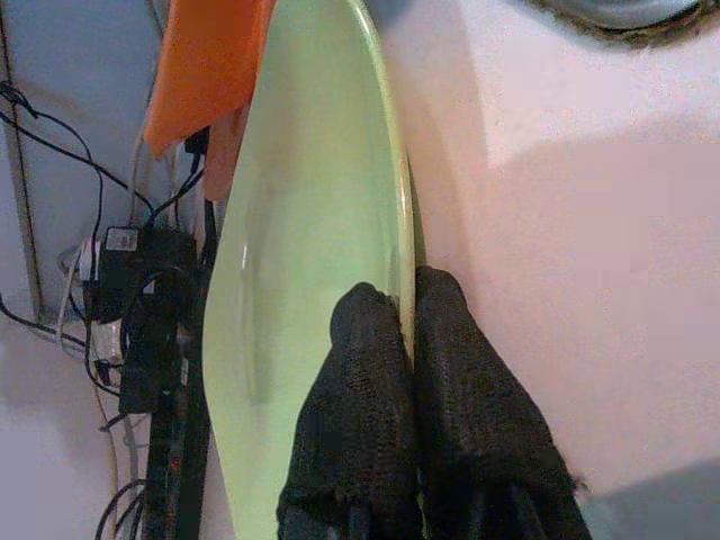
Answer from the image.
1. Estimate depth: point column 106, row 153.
19.7 inches
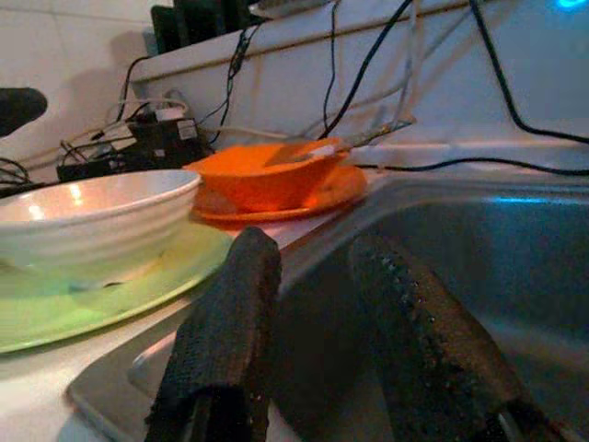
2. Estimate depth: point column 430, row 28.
16.8 inches
